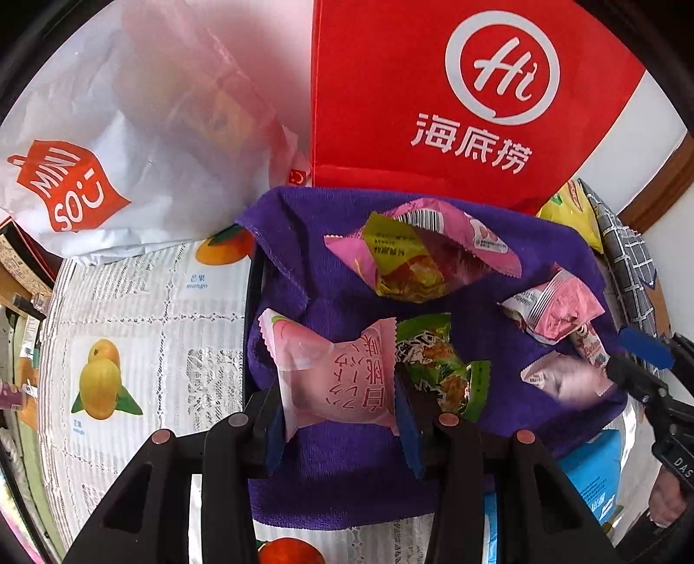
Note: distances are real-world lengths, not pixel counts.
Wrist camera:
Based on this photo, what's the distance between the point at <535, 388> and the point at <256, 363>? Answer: 20.5 cm.
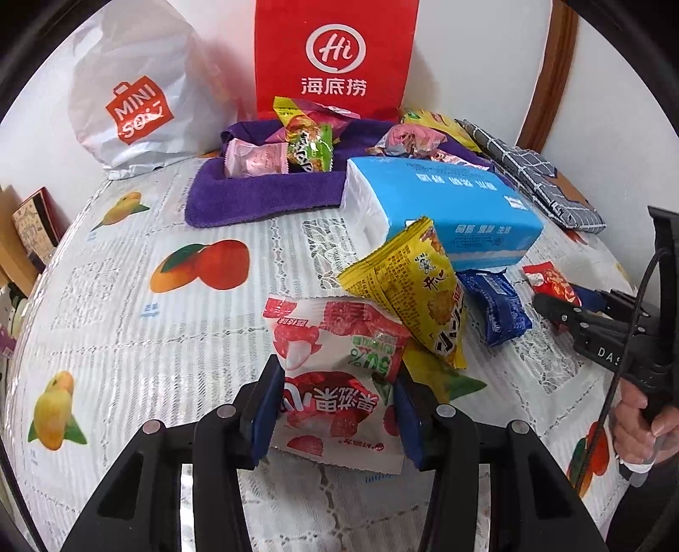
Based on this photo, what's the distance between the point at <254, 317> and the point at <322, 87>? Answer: 34.5 cm.
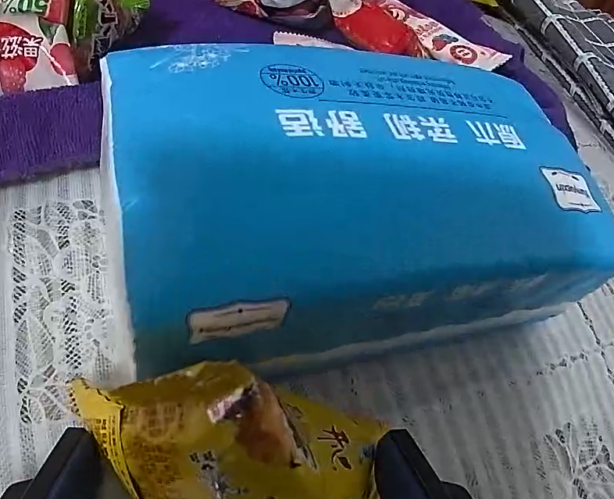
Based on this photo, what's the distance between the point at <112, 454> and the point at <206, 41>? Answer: 20.1 cm.
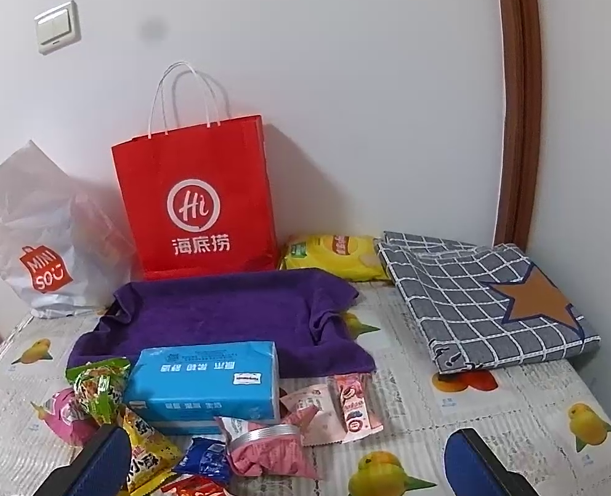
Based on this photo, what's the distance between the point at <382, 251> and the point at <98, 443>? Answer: 54.8 cm.
